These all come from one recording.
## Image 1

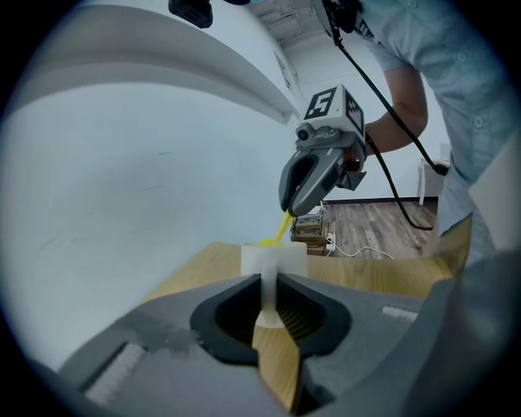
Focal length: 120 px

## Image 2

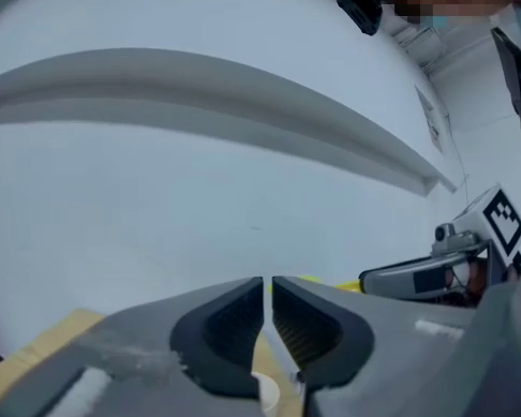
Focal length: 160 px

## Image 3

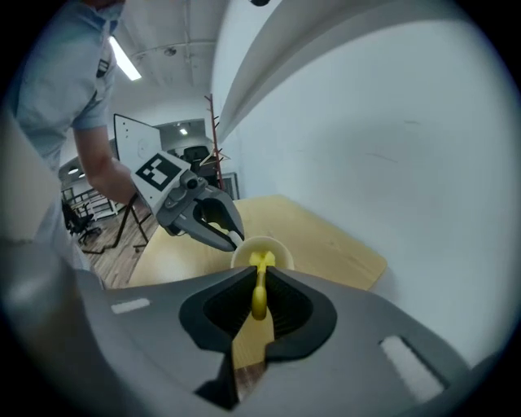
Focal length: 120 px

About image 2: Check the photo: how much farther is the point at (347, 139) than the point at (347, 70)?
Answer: Around 17.0 cm, I think.
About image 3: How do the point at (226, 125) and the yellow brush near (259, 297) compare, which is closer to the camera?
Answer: the yellow brush near (259, 297)
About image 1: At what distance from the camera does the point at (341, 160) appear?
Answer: Approximately 13.2 cm.
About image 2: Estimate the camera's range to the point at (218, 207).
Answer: The camera is 44.8 cm from the point at (218, 207).
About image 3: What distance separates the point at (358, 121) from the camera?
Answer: Close to 22.7 cm.
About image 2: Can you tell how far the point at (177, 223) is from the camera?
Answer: The point at (177, 223) sits about 41.1 cm away.
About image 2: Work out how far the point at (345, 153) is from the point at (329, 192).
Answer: About 20.7 cm, straight-line.
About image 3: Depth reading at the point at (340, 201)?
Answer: The point at (340, 201) sits about 34.7 cm away.
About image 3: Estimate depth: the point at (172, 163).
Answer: Close to 16.1 cm.
